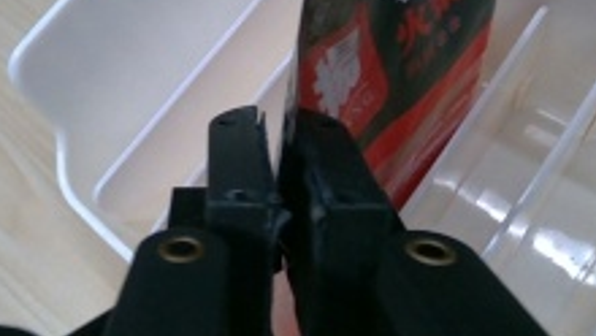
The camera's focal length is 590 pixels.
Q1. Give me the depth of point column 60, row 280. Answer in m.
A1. about 0.241 m

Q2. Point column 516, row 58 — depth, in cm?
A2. about 17.3 cm

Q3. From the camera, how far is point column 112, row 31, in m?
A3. about 0.192 m

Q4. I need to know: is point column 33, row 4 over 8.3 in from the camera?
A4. yes

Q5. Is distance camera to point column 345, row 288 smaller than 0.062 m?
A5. no

